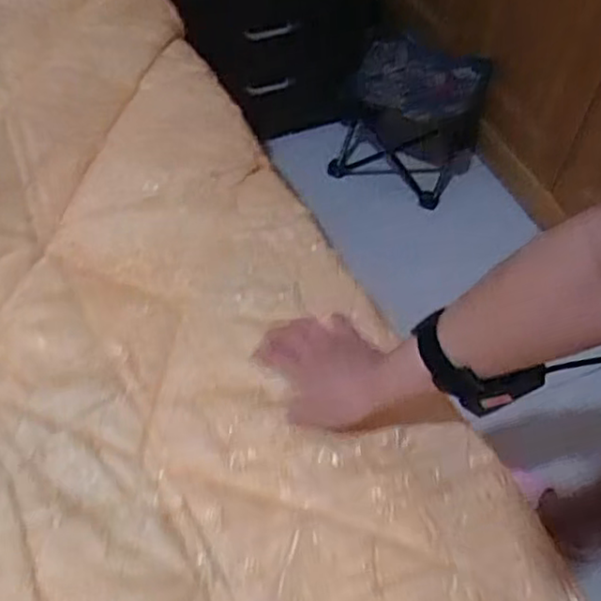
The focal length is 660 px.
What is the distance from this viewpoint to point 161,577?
56.0 centimetres

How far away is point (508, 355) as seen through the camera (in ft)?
1.564

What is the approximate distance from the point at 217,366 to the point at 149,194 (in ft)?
0.886

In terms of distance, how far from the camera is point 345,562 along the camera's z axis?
22.21 inches

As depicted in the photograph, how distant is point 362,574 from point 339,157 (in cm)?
130.5

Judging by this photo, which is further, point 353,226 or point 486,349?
point 353,226

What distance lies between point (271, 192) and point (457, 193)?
0.956 m

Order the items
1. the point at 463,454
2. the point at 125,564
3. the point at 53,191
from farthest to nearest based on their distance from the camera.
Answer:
the point at 53,191 > the point at 463,454 > the point at 125,564

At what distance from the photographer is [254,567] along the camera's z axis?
0.561 metres

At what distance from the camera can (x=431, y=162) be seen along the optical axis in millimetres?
1723

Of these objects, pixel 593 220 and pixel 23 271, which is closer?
pixel 593 220

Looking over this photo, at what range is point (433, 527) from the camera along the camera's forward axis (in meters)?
0.582

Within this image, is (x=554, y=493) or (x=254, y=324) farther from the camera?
(x=554, y=493)

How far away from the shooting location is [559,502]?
1075 mm

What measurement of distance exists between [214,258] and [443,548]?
41.3cm

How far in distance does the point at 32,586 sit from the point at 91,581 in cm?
4.7

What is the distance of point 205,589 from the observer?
0.555 meters

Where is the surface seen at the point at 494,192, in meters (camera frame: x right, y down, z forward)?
(0.490, -0.266, 1.709)

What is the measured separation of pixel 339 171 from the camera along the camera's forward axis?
1713 millimetres

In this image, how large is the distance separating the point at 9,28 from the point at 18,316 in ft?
1.817

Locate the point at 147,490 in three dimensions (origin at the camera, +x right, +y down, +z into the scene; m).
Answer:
(-0.144, 0.180, 0.612)

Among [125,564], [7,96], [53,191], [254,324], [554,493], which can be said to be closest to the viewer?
[125,564]

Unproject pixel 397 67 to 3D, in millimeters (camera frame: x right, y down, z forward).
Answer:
(239, -566, 1709)
